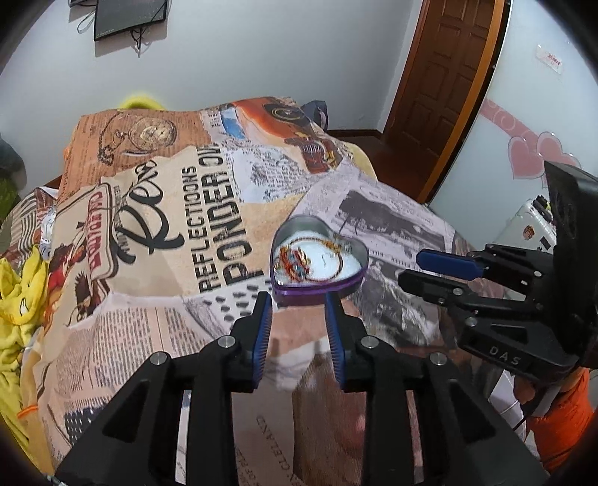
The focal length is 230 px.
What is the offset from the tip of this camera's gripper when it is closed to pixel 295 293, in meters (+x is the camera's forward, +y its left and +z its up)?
(0.068, 0.003, -0.011)

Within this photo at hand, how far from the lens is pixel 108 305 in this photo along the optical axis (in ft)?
0.48

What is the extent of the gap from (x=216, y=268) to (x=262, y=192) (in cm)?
13.8

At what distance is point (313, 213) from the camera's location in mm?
306

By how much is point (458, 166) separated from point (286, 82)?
1.18m

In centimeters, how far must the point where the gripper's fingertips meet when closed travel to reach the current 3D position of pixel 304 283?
7.1

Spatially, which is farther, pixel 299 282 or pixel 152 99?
pixel 152 99

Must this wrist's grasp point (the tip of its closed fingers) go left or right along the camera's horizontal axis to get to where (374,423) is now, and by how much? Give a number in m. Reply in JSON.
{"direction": "right", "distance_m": 0.020}

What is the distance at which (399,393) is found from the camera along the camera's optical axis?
5.2cm

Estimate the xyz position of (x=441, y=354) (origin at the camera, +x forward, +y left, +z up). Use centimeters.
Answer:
(6.6, -5.3, -4.2)

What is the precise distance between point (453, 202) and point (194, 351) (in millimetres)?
1340

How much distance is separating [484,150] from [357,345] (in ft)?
4.07

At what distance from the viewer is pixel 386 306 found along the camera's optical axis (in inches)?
8.59

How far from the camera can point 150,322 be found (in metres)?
0.15

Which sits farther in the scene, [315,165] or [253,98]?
[253,98]

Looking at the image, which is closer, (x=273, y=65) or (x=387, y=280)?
(x=387, y=280)

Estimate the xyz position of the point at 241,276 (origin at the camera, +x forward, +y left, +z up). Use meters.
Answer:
(0.233, 0.061, -0.037)

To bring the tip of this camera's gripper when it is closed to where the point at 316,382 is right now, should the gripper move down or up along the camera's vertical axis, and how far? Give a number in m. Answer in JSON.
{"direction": "down", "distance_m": 0.081}

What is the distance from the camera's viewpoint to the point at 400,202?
35.1cm

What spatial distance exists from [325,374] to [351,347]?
0.12 m

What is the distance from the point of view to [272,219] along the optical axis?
29.0 cm

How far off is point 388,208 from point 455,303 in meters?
0.24

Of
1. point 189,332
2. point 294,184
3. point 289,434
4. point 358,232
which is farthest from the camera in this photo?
point 294,184

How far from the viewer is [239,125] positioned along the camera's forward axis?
600 millimetres

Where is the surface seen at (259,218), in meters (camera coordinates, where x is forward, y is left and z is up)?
(0.287, 0.051, 0.029)

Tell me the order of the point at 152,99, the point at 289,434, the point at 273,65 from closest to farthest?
the point at 289,434 → the point at 152,99 → the point at 273,65

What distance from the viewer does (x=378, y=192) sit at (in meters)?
0.36
